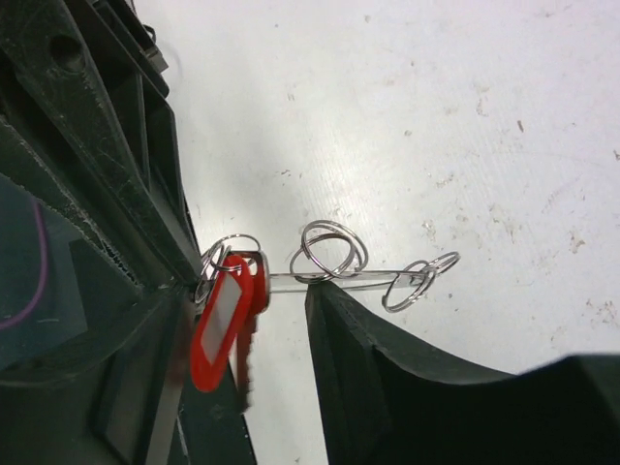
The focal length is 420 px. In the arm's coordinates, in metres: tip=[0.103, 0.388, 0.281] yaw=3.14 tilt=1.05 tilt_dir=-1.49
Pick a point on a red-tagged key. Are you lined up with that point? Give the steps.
Red-tagged key: pixel (228, 309)
Where the gripper would land if lowered straight down: (288, 296)
Offset right in the image ~ -0.004 m
Offset up in the image ~ -0.009 m
Image right, in the arm's axes = (cos(yaw), sin(yaw)) = (cos(3.14), sin(3.14)) = (-1.000, 0.002)
Image up, in the arm's axes = (-sin(yaw), cos(yaw)) = (-0.002, -1.000)
Move = offset right * image right + offset up * image up = -0.004 * (-1.000, 0.002) + (-0.009) * (-0.002, -1.000) = (0.004, 0.009) m
Goal = tip + move = (0.103, 0.388) + (0.004, 0.009) = (0.107, 0.397) m
Length of the move = sqrt(0.004**2 + 0.009**2) = 0.010 m
Lined up (within 0.02 m)? 0.010 < 0.02, so yes
